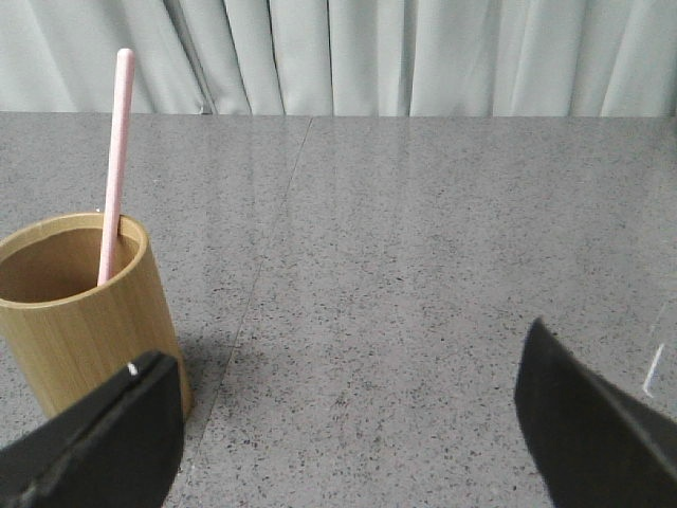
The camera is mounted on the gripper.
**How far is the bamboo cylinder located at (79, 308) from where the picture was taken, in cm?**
24.2 cm

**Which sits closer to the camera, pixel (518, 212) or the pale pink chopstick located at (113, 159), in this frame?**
The pale pink chopstick located at (113, 159)

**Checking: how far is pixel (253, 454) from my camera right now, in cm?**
31.6 cm

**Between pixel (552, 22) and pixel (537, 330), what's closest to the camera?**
Pixel (537, 330)

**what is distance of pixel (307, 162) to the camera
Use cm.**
62.7 cm

